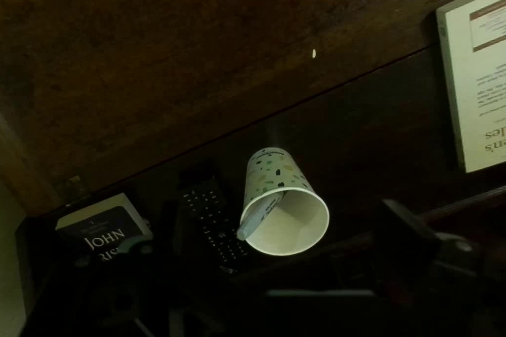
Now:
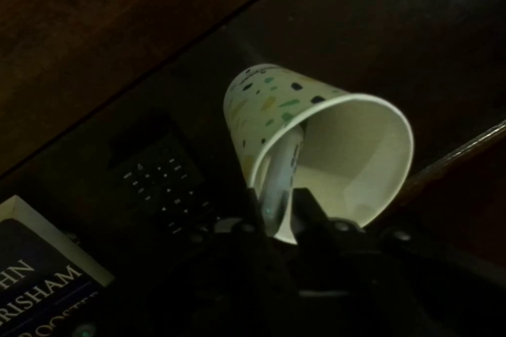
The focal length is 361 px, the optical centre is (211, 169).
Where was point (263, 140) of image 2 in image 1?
[251, 198]
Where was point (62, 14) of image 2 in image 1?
[169, 107]
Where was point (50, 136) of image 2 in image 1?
[149, 165]
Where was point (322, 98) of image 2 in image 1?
[283, 184]
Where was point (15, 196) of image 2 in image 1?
[123, 193]
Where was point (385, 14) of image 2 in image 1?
[356, 130]
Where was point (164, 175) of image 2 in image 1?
[206, 199]
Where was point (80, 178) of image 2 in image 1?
[159, 190]
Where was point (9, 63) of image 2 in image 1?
[138, 126]
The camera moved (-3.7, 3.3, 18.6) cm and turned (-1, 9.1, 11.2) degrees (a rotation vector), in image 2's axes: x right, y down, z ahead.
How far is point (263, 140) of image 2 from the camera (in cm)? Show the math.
In image 1: (251, 198)
Lens distortion: small
With the camera's turn undone = (251, 198) rotated by (1, -9.1, -11.2) degrees = (198, 189)
Parallax in x = 198 - 263 = -65 px
Pixels from centre = 198 - 211 = -13 px
Depth = (focal length * move right - pixels from centre * move ahead) / parallax = (361 * (-3.7) - (-13) * 18.6) / (-65) = (-1335.7 - (-241.8)) / (-65) = -1093.9 / (-65) = 16.8 cm
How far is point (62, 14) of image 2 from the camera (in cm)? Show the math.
In image 1: (169, 107)
Lens distortion: small
With the camera's turn undone = (169, 107) rotated by (1, -9.1, -11.2) degrees = (97, 114)
Parallax in y = 114 - 14 = 100 px
Pixels from centre = 114 - 169 = -55 px
Depth = (focal length * move down - pixels from centre * move ahead) / parallax = (361 * 3.3 - (-55) * 18.6) / 100 = (1191.3 - (-1023)) / 100 = 2214.3 / 100 = 22.1 cm
